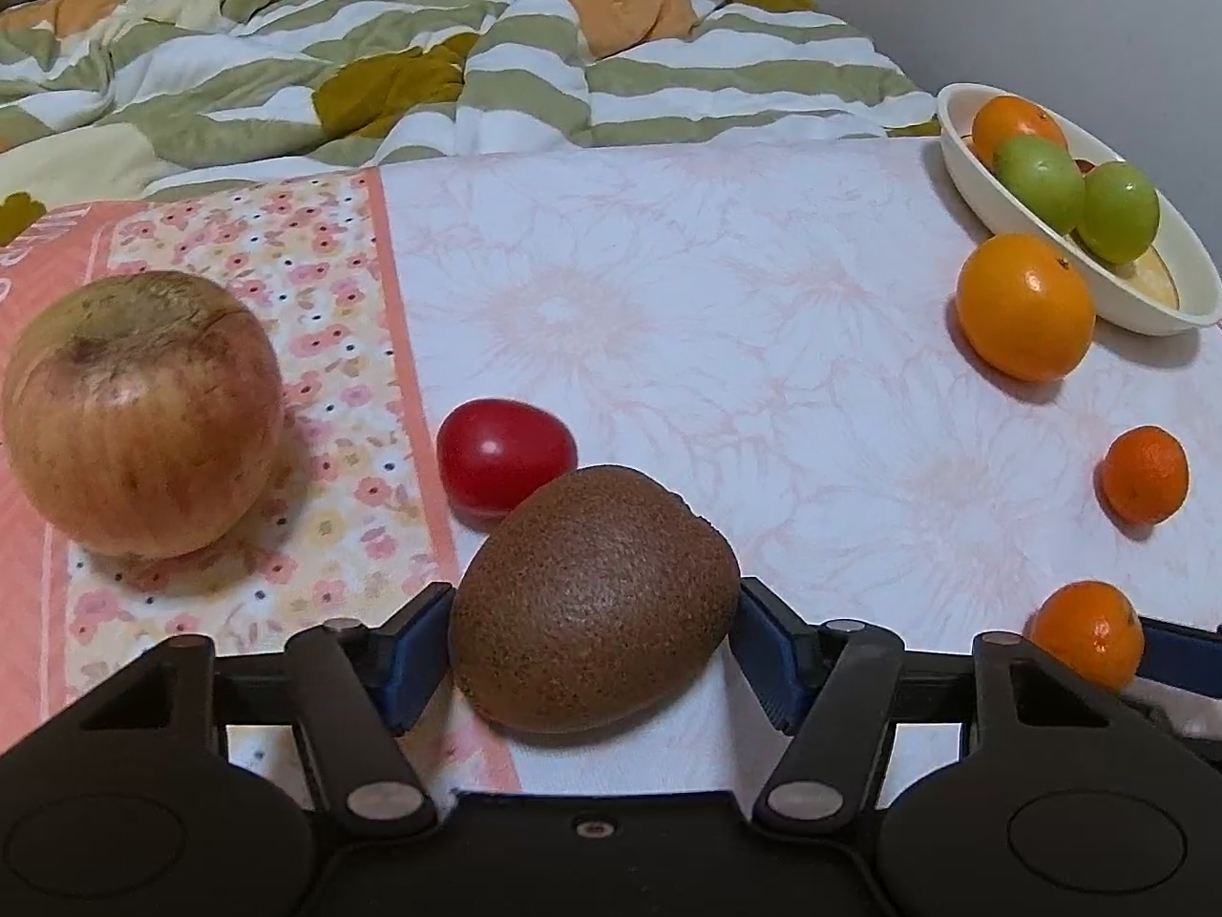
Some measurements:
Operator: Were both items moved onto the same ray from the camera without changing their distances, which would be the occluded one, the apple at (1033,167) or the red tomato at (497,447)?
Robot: the apple
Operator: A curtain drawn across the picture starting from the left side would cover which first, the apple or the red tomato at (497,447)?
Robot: the red tomato
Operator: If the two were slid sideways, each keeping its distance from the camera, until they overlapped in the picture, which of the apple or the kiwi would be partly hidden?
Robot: the apple
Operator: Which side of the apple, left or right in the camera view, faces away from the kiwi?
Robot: right
